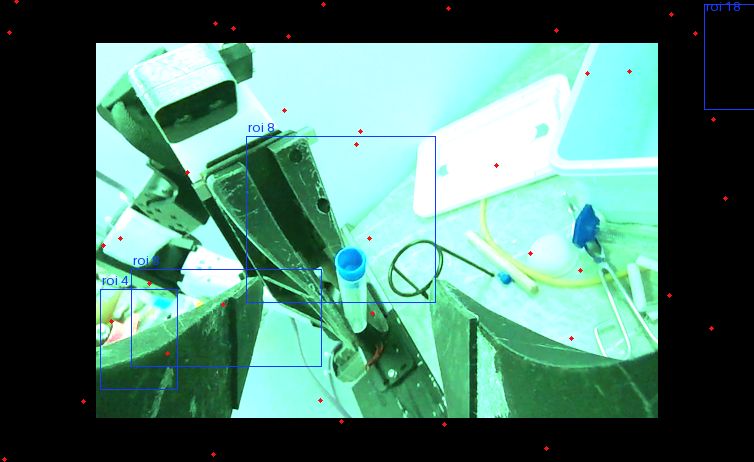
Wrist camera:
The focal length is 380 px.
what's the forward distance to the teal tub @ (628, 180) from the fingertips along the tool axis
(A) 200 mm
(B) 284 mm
(A) 200 mm
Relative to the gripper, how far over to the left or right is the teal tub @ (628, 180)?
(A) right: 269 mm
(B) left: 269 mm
(A) right: 269 mm
